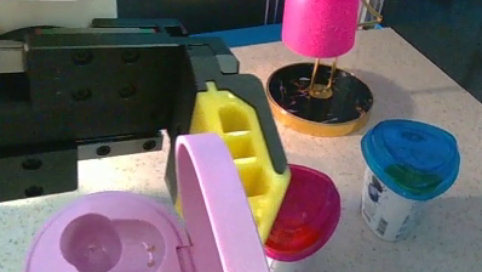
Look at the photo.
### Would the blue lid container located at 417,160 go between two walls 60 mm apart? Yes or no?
no

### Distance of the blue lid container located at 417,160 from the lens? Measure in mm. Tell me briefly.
Roughly 466 mm from the viewpoint.

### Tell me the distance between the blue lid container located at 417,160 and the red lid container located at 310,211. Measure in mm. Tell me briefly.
Approximately 138 mm.

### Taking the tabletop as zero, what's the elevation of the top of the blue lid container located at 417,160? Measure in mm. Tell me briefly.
It reaches 108 mm.

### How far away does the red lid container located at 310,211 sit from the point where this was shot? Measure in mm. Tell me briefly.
Approximately 397 mm.

